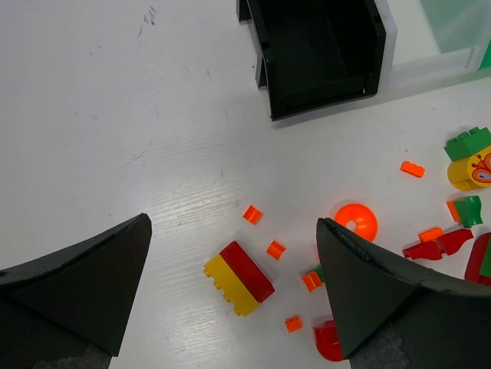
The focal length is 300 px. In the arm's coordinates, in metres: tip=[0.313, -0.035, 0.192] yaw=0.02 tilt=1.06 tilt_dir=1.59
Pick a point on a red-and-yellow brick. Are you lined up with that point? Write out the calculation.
Red-and-yellow brick: pixel (240, 278)
Where the gripper would land, going straight down: (239, 232)
Offset right in the image ~ 0.003 m
Offset up in the image ~ -0.045 m
Image right, in the arm's axes = (cos(yaw), sin(yaw)) = (cos(0.02), sin(0.02)) = (1.000, 0.020)
Image up, in the arm's axes = (-sin(yaw), cos(yaw)) = (-0.020, 1.000)
Move = offset right * image right + offset up * image up = 0.003 * (1.000, 0.020) + (-0.045) * (-0.020, 1.000) = (0.004, -0.045) m
New position = tip + move = (0.313, -0.035) + (0.004, -0.045) = (0.317, -0.080) m
Distance to move = sqrt(0.004**2 + (-0.045)**2) = 0.045 m
Lined up (within 0.02 m)? 0.045 >= 0.02, so no
